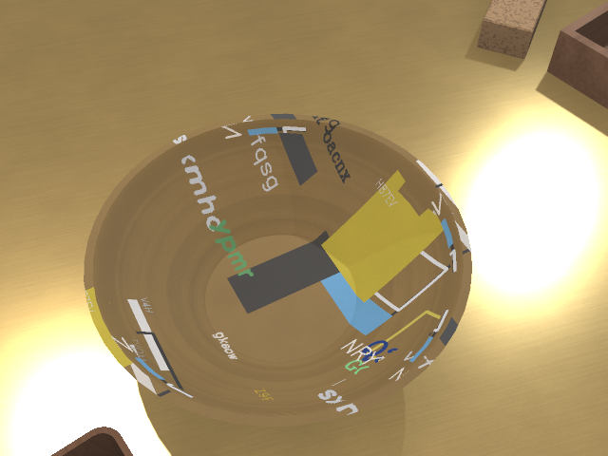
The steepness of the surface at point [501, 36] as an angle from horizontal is 90°.
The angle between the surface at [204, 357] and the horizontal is 39°.
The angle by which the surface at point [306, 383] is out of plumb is 50°.
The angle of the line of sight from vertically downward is 39°.
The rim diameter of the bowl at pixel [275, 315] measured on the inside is 149 millimetres.
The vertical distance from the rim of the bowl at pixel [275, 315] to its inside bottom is 37 millimetres.
